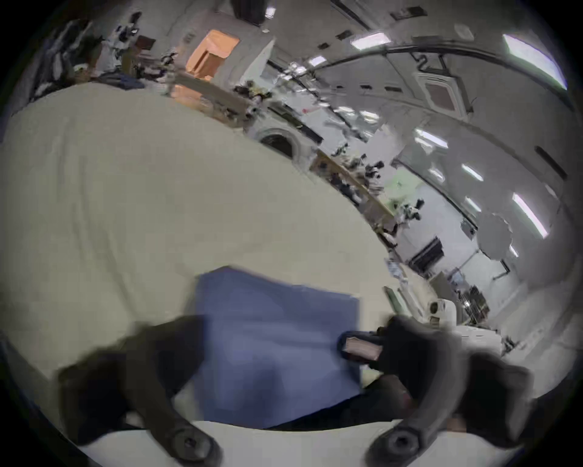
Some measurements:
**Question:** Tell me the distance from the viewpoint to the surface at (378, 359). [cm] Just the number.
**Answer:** 14.6

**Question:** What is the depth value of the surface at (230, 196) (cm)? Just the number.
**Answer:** 33.8

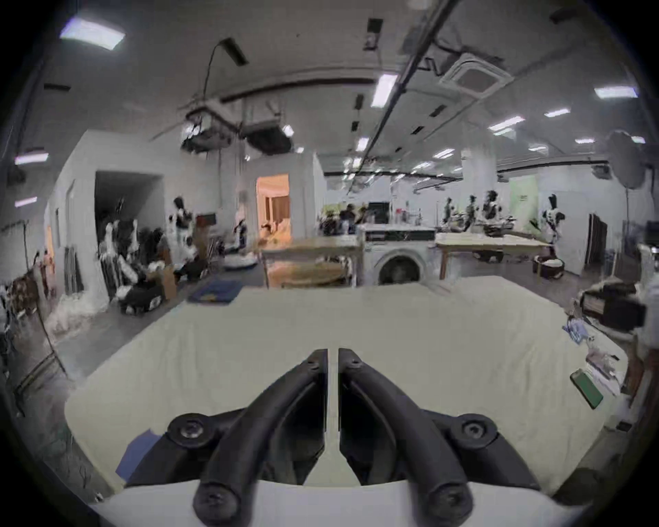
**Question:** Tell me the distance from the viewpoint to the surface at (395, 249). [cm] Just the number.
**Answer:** 139.6

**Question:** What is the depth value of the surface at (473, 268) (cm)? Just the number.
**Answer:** 315.6

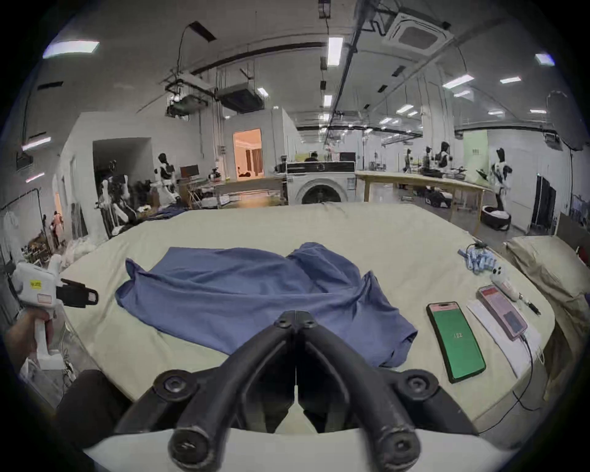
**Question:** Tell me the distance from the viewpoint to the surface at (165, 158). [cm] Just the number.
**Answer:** 292.7

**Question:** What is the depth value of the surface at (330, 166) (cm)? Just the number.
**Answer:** 135.0

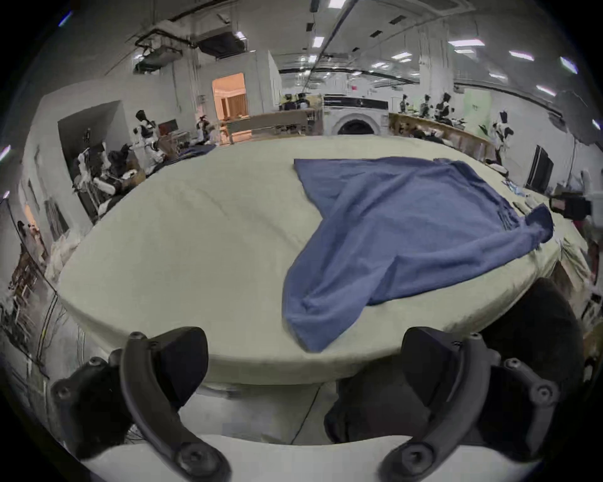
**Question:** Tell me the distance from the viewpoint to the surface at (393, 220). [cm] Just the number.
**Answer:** 24.6

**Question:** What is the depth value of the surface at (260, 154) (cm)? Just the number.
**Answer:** 60.1

